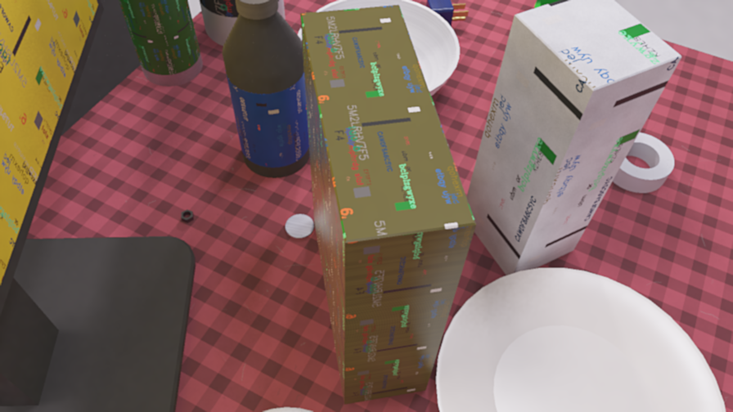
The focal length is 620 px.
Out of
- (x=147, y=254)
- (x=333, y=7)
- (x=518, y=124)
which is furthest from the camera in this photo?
(x=333, y=7)

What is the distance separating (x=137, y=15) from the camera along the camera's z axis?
1.814ft

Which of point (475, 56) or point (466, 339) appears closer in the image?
point (466, 339)

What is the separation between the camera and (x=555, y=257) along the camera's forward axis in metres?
0.510

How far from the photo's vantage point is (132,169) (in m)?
0.556

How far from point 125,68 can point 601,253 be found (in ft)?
2.621

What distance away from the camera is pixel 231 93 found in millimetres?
494

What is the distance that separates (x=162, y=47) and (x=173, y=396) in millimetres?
327

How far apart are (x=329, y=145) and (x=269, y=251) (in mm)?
229

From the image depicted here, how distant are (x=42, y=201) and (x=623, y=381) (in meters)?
0.490

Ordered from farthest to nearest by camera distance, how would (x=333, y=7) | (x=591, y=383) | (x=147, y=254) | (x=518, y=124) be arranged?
(x=333, y=7) → (x=147, y=254) → (x=591, y=383) → (x=518, y=124)

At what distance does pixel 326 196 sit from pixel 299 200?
0.205 m

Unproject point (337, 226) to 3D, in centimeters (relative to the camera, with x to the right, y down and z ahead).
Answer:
(-1.4, 1.0, 29.4)

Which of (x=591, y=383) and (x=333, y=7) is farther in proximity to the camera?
(x=333, y=7)

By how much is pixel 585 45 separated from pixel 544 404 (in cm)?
24.6

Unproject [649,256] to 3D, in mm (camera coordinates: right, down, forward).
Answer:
(237, 42, 517)

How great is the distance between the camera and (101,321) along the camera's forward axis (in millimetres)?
457

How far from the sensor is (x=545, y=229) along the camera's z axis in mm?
451

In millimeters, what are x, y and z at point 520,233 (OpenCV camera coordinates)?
(114, 20, 456)

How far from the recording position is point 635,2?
5.819ft

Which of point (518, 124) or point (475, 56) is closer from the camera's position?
point (518, 124)

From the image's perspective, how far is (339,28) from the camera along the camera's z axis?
35.2cm

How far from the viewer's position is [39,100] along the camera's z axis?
40.7 centimetres
